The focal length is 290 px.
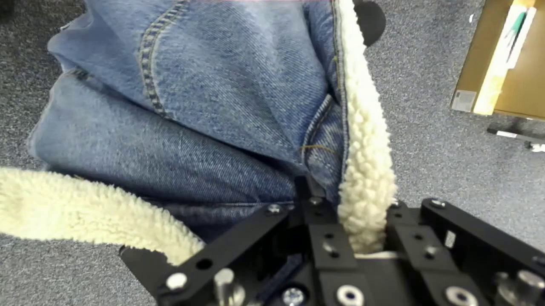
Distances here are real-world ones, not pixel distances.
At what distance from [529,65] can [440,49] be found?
413 mm

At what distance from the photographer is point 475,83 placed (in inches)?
61.65

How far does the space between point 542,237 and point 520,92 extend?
5.909ft

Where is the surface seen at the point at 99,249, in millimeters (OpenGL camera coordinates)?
(-742, -428, -1286)

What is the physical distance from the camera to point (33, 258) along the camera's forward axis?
3.964ft

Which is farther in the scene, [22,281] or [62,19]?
[22,281]

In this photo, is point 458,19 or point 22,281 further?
point 458,19

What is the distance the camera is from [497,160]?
6.510ft

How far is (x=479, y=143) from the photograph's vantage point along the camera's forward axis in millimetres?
1871

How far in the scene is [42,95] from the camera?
41.37 inches

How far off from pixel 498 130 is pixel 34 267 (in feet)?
8.446

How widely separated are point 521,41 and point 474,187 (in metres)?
0.964

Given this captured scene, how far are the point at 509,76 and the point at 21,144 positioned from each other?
2.258 m

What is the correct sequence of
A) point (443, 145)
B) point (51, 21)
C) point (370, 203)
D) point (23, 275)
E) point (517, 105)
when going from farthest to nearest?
point (443, 145) → point (517, 105) → point (23, 275) → point (51, 21) → point (370, 203)

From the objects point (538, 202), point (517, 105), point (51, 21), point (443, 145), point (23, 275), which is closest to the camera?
point (51, 21)

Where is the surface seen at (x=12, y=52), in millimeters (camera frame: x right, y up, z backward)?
(-863, 338, -987)

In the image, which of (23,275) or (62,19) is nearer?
(62,19)

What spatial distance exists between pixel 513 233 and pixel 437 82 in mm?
1632

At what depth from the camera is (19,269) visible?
1.204 m

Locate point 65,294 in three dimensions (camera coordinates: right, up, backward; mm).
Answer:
(-902, -635, -1300)

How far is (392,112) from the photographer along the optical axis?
157.3 cm

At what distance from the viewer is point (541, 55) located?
1.410m

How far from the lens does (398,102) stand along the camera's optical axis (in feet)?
5.131
